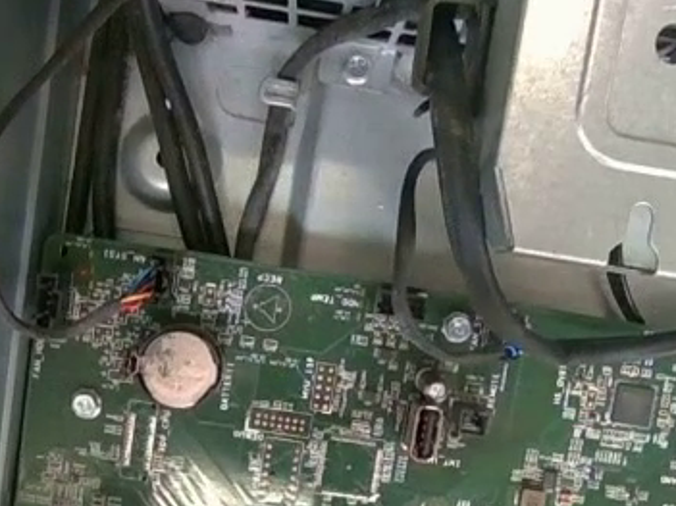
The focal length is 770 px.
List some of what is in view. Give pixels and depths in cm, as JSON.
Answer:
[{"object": "motherboard", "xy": [341, 449], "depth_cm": 20.4}]

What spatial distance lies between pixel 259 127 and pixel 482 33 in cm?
9.4

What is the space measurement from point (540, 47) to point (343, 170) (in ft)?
0.330

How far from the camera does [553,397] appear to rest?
207mm

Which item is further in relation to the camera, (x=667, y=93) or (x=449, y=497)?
(x=449, y=497)

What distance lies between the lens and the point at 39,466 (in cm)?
20.0

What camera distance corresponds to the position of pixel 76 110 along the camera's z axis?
0.706 feet

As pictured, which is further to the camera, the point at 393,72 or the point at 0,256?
the point at 393,72

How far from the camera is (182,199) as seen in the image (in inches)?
8.34

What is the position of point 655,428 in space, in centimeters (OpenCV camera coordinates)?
(8.8, 4.9, 20.9)

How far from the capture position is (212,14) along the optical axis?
0.688ft

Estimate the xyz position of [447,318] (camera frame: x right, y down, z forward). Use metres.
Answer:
(0.029, 0.018, 0.205)

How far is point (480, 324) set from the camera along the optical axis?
205 mm

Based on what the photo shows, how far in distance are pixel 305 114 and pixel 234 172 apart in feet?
0.084

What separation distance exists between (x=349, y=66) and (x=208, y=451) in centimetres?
11.2

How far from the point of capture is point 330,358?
20.4cm

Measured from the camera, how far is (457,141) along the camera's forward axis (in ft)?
0.432

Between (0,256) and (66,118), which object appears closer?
(0,256)
